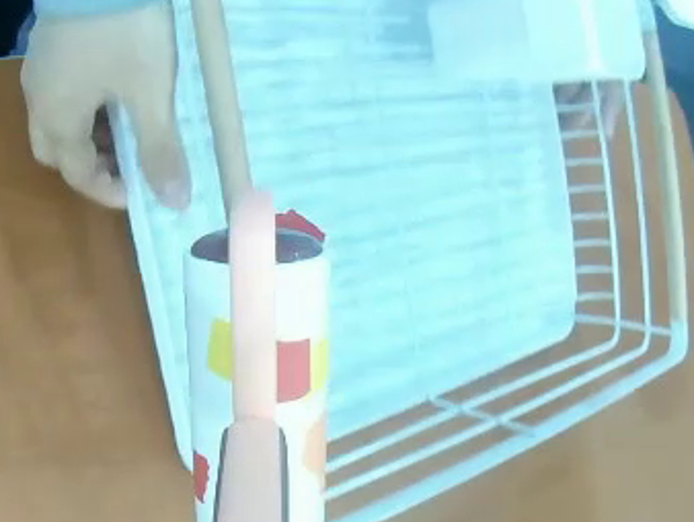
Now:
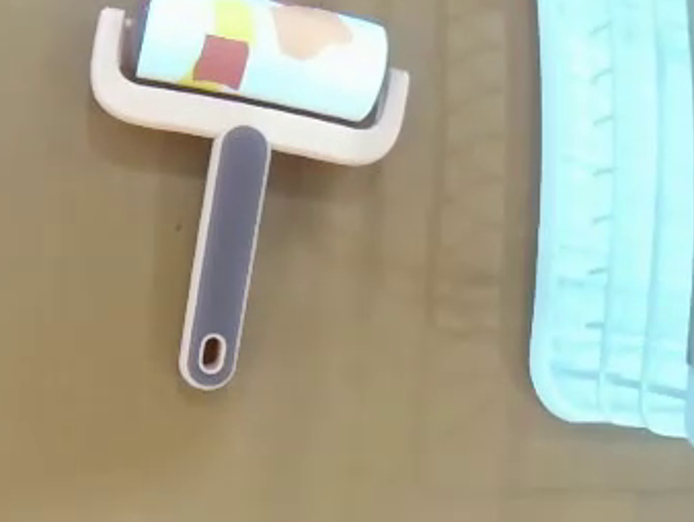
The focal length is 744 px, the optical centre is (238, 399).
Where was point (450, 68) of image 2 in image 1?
[47, 298]
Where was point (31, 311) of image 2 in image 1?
out of view
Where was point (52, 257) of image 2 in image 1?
out of view
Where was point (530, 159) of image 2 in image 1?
[135, 344]
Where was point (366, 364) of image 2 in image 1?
out of view
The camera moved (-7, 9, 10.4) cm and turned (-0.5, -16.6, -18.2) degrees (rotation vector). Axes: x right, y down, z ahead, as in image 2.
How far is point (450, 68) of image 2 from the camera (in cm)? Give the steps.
In image 1: (47, 298)
Lens distortion: too large to triangulate
Estimated depth ≈ 33.9 cm
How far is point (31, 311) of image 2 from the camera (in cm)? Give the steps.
In image 1: out of view, so can't triangulate
Estimated depth ≈ 31.6 cm
